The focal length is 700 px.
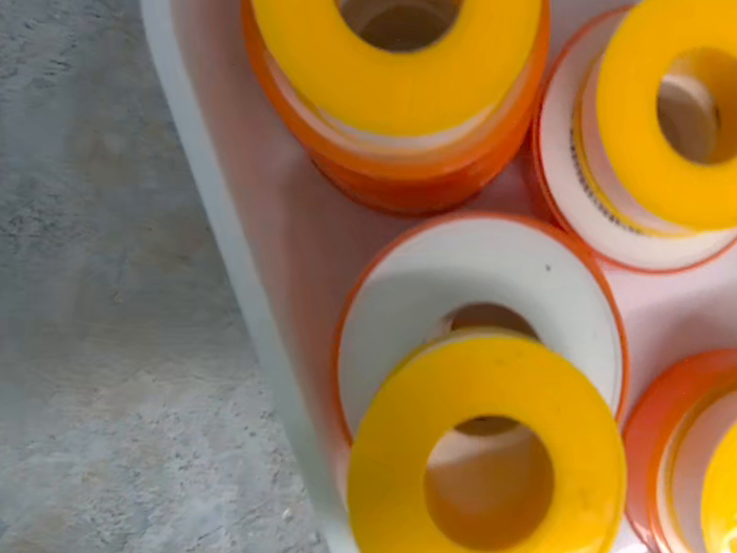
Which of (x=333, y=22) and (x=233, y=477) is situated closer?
(x=333, y=22)

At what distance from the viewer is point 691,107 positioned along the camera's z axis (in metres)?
0.18

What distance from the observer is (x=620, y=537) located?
21.8 centimetres

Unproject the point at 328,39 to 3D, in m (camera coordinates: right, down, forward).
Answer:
(-0.006, -0.045, 0.152)

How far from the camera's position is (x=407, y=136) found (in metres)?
0.15

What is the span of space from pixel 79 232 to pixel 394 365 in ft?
0.39

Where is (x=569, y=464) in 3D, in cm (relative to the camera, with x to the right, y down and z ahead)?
(4.2, 3.7, 14.0)

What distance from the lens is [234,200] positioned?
0.16 meters

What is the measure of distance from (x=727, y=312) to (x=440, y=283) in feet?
0.36

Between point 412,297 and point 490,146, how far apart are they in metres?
0.04

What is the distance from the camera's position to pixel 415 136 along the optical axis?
0.502 ft

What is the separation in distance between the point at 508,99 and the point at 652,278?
92 millimetres

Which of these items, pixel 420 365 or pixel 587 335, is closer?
pixel 420 365

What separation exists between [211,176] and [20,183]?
0.309 ft

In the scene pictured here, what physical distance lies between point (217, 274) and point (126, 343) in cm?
3.2

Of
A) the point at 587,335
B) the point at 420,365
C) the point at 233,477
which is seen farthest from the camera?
the point at 233,477

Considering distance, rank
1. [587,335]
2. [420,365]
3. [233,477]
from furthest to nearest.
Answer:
[233,477] → [587,335] → [420,365]

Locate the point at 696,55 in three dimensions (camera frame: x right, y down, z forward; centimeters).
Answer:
(8.4, -5.3, 16.9)

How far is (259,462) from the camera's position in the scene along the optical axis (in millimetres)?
226

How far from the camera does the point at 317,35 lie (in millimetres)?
152

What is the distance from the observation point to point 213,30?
0.574ft

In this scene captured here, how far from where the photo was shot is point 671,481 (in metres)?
0.19
